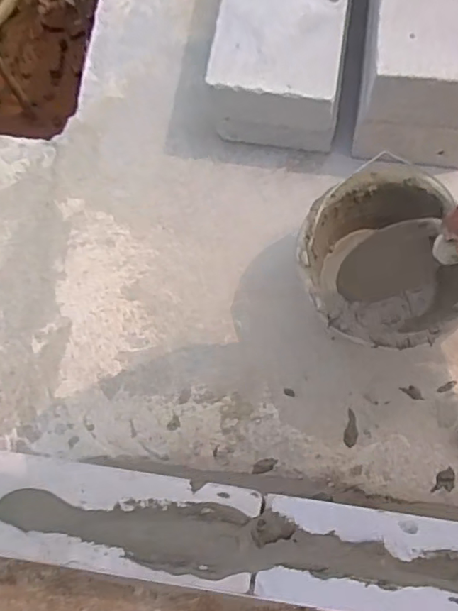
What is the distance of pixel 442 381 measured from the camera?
84.7 cm

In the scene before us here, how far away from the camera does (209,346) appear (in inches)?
35.14

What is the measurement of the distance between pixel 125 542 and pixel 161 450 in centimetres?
31.8

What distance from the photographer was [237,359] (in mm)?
883

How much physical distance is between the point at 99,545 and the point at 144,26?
94.9 cm

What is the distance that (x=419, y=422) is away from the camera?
82.7cm

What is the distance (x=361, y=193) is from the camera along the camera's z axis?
805 millimetres

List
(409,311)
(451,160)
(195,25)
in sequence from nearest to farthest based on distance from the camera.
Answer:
(409,311) → (451,160) → (195,25)

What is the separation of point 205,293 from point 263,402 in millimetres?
206

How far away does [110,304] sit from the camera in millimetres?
924

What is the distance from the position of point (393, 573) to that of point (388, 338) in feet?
1.013

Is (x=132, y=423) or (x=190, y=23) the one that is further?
(x=190, y=23)

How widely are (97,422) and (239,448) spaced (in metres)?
0.224

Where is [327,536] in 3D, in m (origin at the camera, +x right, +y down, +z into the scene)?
(0.096, 0.225, 0.508)

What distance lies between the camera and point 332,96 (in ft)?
2.824

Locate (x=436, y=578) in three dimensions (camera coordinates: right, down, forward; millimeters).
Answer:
(196, 257, 483)

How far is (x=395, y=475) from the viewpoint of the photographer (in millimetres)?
802

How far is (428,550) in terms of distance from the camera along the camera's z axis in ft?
1.634

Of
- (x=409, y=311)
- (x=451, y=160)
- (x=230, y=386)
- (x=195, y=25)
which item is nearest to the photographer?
(x=409, y=311)

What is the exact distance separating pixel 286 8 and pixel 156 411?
2.131 ft

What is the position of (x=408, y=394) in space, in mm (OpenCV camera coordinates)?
(281, 141, 843)

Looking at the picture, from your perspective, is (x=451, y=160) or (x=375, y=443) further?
(x=451, y=160)

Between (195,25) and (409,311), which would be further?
(195,25)
